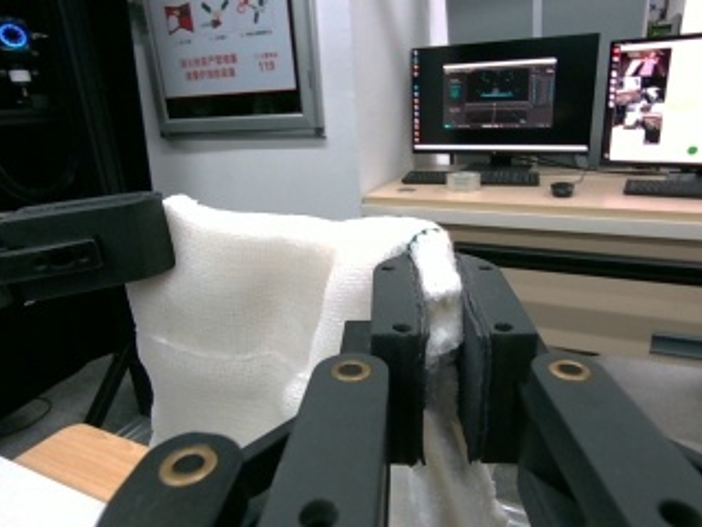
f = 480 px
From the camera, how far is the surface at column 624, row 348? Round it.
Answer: 1.2 m
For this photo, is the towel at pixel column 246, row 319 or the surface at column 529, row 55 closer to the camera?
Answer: the towel at pixel column 246, row 319
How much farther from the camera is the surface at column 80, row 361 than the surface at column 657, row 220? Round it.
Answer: 0.8 m
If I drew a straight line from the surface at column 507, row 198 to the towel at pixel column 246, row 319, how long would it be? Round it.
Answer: 1.3 m
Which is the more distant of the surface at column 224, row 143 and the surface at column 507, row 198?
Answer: the surface at column 224, row 143
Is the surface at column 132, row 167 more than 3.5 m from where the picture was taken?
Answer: no
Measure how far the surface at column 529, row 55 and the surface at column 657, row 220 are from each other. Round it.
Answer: 0.7 m
